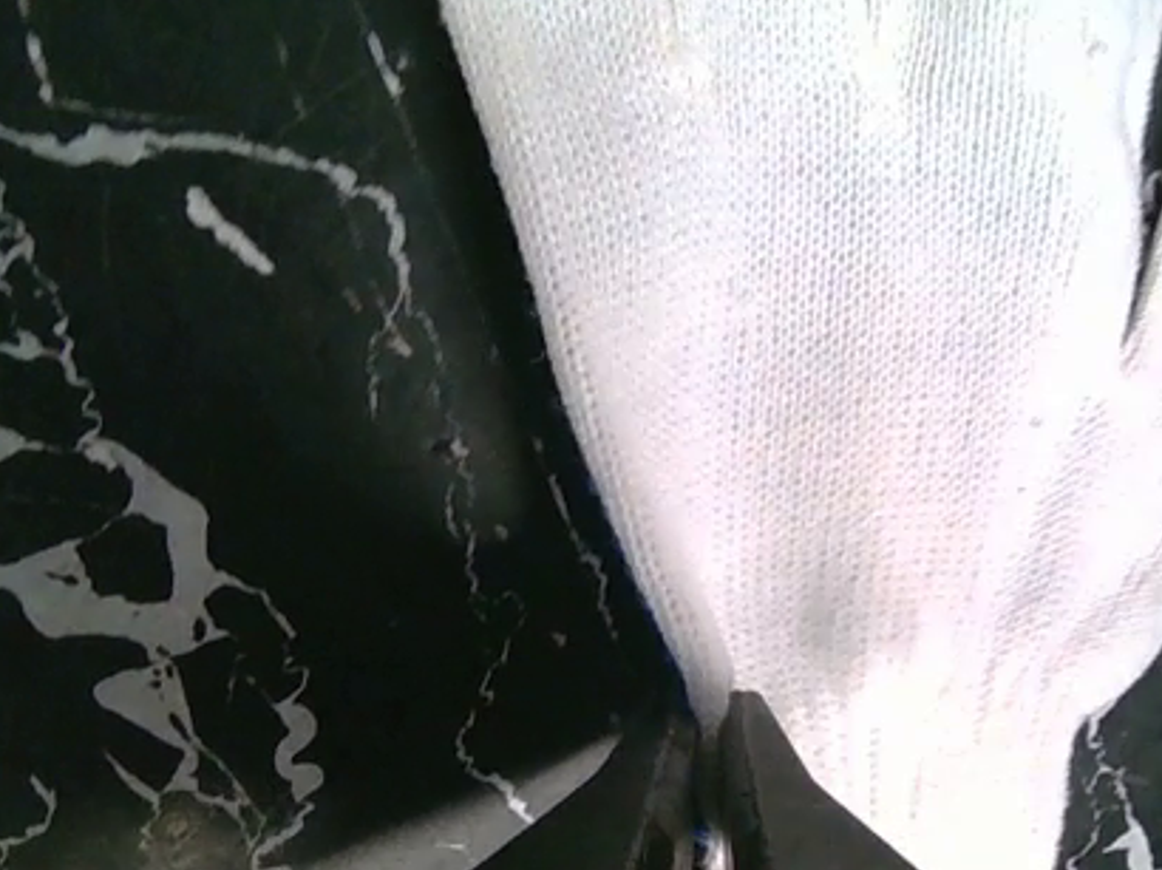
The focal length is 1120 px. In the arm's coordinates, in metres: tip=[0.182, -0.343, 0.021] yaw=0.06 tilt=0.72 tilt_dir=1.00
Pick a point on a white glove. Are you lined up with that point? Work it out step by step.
White glove: at (919, 457)
Where the gripper would land, going straight down: (673, 684)
Offset right in the picture ≈ 0.031 m
Offset up in the picture ≈ 0.032 m
Picture right, in the arm's axes = (cos(yaw), sin(yaw)) = (cos(0.06), sin(0.06)) = (0.998, 0.060)
Picture up, in the arm's axes = (-sin(yaw), cos(yaw)) = (-0.060, 0.998)
Move = offset right · picture right + offset up · picture up = 0.031 · (0.998, 0.060) + 0.032 · (-0.060, 0.998) = (0.029, 0.034) m
New position = tip + move = (0.182, -0.343) + (0.029, 0.034) = (0.211, -0.309) m
Length of the move = √(0.029² + 0.034²) = 0.045 m
Lined up (within 0.02 m)? 0.045 ≥ 0.02, so no
